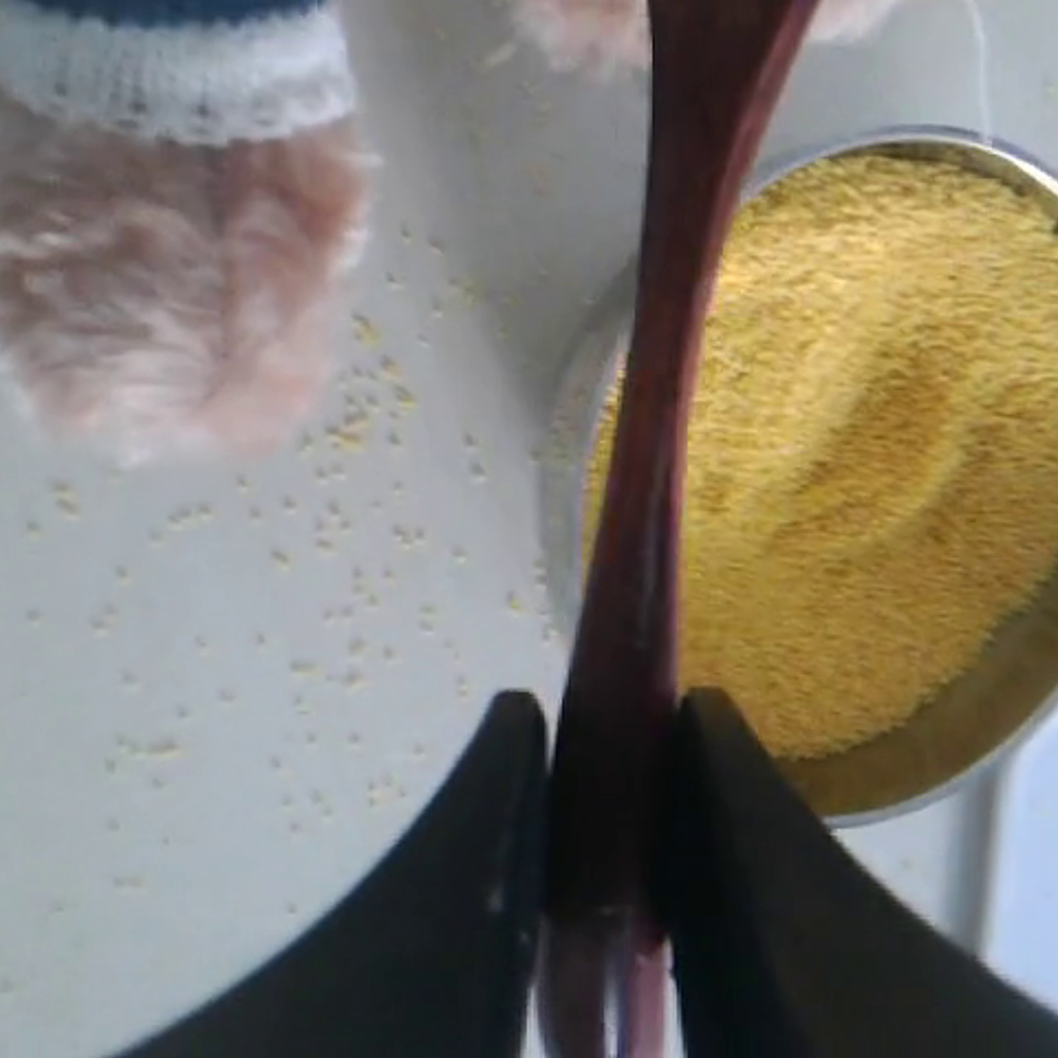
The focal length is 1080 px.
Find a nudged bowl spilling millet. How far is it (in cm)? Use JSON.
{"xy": [898, 408], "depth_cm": 24.1}
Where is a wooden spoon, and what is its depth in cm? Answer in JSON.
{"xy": [721, 54], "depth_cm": 10.5}
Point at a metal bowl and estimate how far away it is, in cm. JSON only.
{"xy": [981, 715], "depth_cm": 24.8}
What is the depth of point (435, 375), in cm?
24.0
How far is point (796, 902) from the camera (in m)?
0.08
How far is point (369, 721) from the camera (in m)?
0.25
